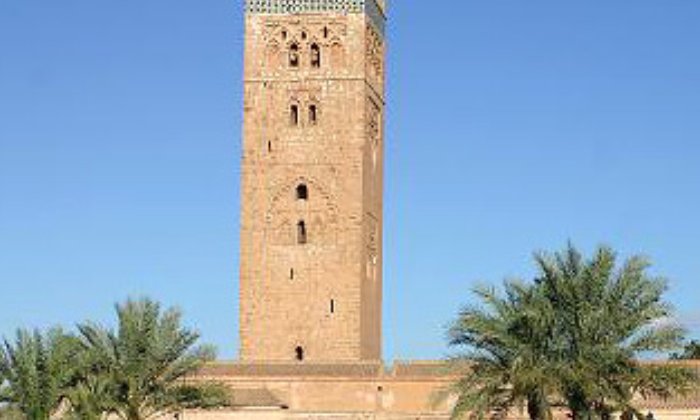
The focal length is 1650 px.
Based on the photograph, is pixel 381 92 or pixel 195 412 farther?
pixel 381 92

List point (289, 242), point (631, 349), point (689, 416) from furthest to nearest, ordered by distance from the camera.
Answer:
point (289, 242)
point (689, 416)
point (631, 349)

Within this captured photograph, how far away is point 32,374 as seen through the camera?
1659 inches

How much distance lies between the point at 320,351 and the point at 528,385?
35.1 meters

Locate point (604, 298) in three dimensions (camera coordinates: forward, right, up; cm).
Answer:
(3399, 529, -183)

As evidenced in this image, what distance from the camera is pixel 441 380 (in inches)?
2478

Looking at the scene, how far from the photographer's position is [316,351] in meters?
69.3

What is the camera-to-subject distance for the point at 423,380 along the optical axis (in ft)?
209

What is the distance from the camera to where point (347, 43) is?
71.8 meters

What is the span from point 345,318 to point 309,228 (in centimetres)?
424

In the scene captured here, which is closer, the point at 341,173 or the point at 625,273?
the point at 625,273

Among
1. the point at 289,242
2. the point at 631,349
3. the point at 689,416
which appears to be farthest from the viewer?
the point at 289,242

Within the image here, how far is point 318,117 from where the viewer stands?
71359 millimetres

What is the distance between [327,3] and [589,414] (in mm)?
39344

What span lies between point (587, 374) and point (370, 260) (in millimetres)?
38775

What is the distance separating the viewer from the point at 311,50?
7208 centimetres

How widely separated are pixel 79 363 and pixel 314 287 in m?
26.8

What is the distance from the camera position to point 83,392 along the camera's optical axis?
4407 cm

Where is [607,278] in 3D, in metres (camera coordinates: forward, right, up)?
(34.25, 5.38, -1.42)

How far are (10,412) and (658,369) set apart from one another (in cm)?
1720

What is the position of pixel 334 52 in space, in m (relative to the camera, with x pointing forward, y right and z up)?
(71.78, -0.66, 6.83)

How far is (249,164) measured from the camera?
7120 centimetres

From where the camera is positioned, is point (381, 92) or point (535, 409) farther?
point (381, 92)
